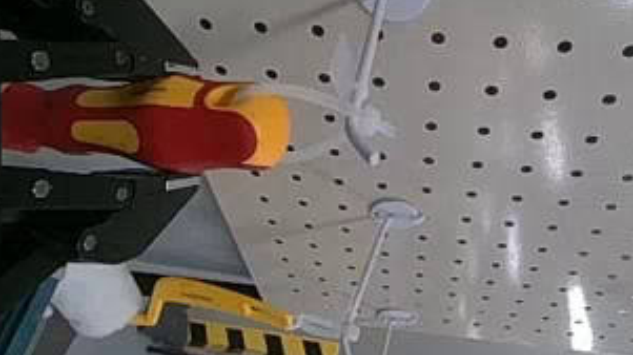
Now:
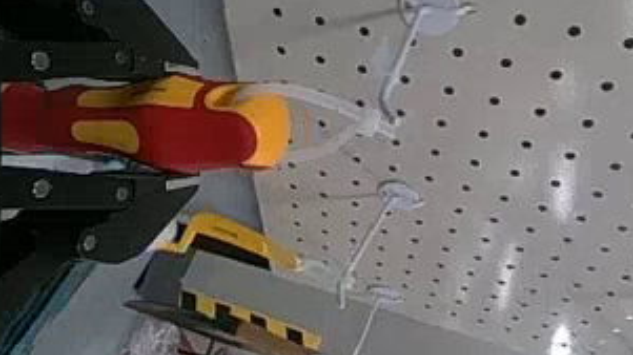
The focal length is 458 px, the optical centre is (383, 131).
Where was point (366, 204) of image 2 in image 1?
[359, 228]
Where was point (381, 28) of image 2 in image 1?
[337, 23]
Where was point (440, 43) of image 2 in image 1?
[414, 29]
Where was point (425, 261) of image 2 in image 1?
[437, 277]
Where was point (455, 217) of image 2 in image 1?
[463, 227]
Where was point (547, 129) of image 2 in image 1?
[560, 112]
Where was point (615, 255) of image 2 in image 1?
out of view
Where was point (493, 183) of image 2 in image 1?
[502, 184]
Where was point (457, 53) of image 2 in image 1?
[437, 39]
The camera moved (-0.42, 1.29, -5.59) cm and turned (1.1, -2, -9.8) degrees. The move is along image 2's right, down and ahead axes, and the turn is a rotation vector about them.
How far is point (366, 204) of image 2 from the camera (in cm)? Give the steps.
Same point in image 1: (359, 228)
Lens distortion: small
With the camera's turn undone = (359, 228) rotated by (-1.1, 2, 9.8) degrees = (358, 233)
Parallax in y = 233 - 204 = 29 px
Pixels from centre = 233 - 131 = 102 px
Depth = (focal length * move down - pixels from centre * move ahead) / parallax = (458 * 1.29 - 102 * (-5.59)) / 29 = (590.82 - (-570.18)) / 29 = 1161 / 29 = 40.0 cm
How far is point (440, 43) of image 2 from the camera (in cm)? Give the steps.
Same point in image 1: (414, 29)
Lens distortion: small
With the camera's turn undone = (414, 29) rotated by (-1.1, 2, 9.8) degrees = (446, 46)
Parallax in x = 446 - 440 = 6 px, too small to triangulate
Estimated depth ≈ 26.9 cm
